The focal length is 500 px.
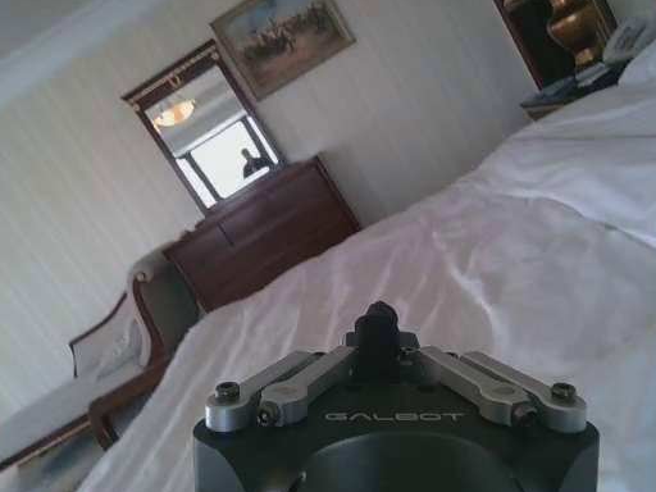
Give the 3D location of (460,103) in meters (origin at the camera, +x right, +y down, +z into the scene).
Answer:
(0.920, -0.992, 3.402)

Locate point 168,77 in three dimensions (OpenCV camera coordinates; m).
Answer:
(-1.048, -1.111, 3.303)

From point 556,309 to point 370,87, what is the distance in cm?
299.6

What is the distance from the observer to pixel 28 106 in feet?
11.257

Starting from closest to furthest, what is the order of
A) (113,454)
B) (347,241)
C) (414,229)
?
(113,454), (414,229), (347,241)

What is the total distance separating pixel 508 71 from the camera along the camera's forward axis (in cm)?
334.4

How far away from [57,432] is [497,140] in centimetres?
339.8

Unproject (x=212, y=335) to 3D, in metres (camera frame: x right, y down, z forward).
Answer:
(-0.344, 0.265, 1.526)

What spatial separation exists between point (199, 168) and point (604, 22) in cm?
256.3

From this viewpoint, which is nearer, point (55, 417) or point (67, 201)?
point (55, 417)

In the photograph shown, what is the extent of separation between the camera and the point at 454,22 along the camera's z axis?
328.1cm

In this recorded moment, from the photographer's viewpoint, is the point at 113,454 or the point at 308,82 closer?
the point at 113,454

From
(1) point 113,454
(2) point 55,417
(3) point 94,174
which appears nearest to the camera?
(1) point 113,454

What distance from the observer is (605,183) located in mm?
782

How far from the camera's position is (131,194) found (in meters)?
3.560

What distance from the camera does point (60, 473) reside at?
3202mm

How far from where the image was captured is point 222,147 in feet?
11.370

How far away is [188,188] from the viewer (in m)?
3.473

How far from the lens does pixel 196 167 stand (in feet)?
11.449

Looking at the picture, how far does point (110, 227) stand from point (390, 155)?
2037mm

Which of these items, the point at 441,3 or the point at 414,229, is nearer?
the point at 414,229

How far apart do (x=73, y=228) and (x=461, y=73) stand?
9.593ft

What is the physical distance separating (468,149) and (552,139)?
239.2 cm
